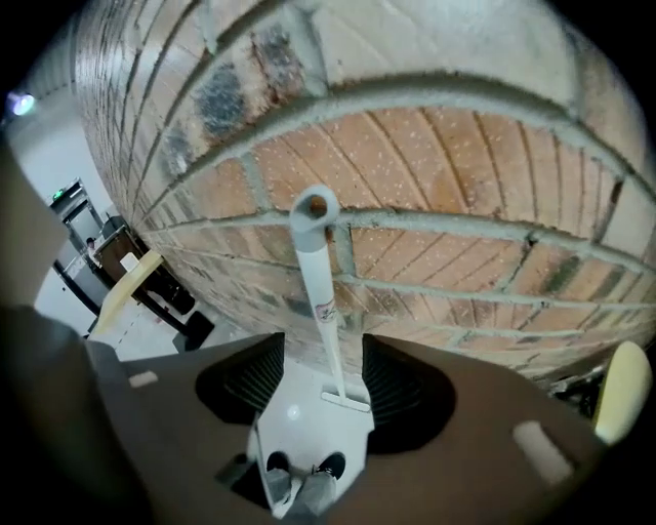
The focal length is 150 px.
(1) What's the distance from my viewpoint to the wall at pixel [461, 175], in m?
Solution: 0.052 metres, roughly.
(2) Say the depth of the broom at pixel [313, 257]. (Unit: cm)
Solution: The camera is 10.1 centimetres from the broom at pixel [313, 257].
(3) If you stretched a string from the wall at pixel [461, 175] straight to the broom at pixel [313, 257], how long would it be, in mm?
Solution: Just about 93 millimetres.
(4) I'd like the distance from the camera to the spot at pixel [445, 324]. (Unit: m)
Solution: 0.129 metres or so.
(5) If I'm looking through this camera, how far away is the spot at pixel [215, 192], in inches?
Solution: Around 4.7 inches.
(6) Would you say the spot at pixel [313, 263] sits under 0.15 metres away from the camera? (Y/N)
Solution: Y.
